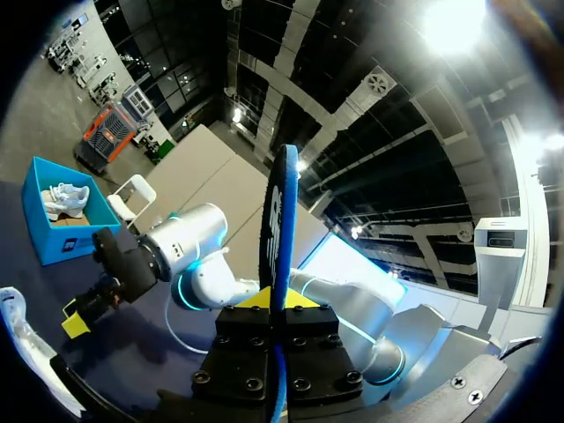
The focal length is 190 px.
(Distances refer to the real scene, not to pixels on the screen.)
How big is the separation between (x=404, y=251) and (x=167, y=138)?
35.157 feet

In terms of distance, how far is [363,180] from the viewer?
17.995 ft

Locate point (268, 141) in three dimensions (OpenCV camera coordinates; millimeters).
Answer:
(-463, -3058, 7200)

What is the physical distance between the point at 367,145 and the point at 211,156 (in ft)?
13.590

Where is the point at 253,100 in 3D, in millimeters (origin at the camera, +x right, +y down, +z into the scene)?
(-976, -4280, 5927)

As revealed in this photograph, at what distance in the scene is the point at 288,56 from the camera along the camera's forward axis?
3.372 meters

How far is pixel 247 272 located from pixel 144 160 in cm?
613.7

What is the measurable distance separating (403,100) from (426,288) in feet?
12.191

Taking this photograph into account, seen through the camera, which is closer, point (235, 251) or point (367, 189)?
point (235, 251)

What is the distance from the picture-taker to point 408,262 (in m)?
6.291

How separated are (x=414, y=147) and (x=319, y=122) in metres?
2.667

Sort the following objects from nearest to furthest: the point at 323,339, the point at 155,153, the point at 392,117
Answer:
the point at 323,339
the point at 392,117
the point at 155,153

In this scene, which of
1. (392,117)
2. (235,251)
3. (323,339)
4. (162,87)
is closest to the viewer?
(323,339)

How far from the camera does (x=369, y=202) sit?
19.937 ft

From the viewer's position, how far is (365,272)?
5.391ft

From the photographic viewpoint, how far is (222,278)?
1.040 ft

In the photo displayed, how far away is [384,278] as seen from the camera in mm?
1542

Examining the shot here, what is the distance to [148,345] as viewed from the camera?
344mm

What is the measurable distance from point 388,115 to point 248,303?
4.722 m

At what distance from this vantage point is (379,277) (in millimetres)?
1569

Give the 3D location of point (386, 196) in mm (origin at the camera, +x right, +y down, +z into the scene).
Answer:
(3452, -619, 5303)

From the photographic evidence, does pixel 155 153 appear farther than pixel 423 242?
Yes

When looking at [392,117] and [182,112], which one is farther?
[182,112]
